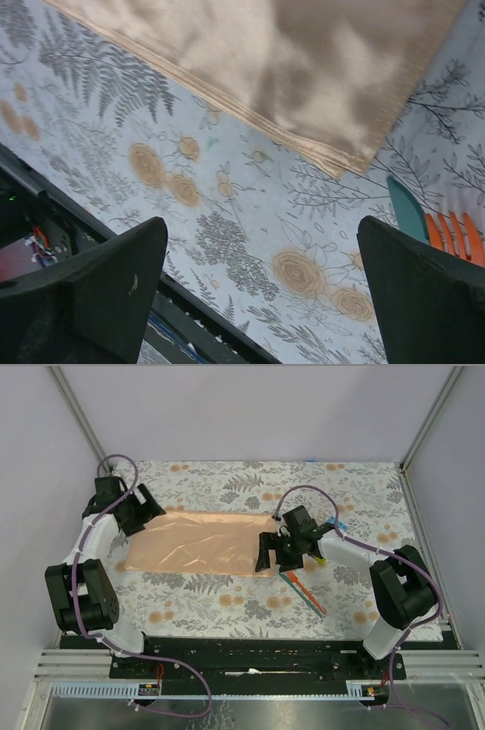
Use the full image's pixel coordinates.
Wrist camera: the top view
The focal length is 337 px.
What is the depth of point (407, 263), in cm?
9.9
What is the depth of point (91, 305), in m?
0.08
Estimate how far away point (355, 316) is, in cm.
22.3
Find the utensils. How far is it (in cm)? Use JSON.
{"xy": [408, 212], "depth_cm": 17.0}
